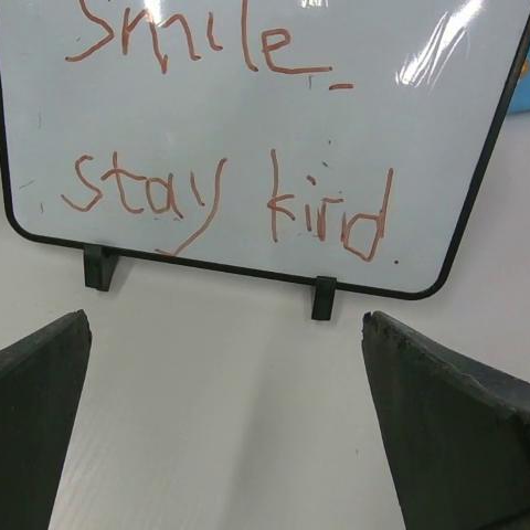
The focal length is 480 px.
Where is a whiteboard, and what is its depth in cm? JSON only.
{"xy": [253, 137], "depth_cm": 28.1}
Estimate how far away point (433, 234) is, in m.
0.292
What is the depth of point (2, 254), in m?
0.348
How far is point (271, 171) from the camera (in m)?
0.288
